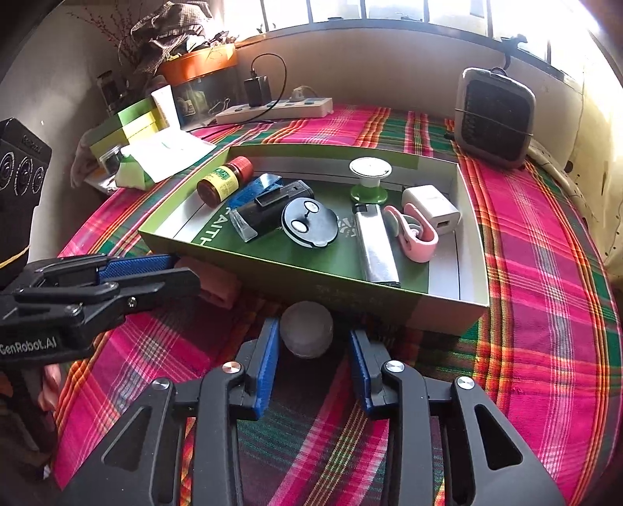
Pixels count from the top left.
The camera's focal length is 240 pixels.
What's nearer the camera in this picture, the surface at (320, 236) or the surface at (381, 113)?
The surface at (320, 236), by the look of it.

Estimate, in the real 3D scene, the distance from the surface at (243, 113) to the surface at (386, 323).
They're about 49.4 centimetres apart.

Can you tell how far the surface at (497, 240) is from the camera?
Roughly 15.9 centimetres.

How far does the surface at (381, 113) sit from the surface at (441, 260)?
Somewhere around 38.6 centimetres.

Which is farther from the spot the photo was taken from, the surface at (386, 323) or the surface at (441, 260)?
Probably the surface at (441, 260).

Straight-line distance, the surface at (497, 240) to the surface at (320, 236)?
I get 15.5 centimetres.

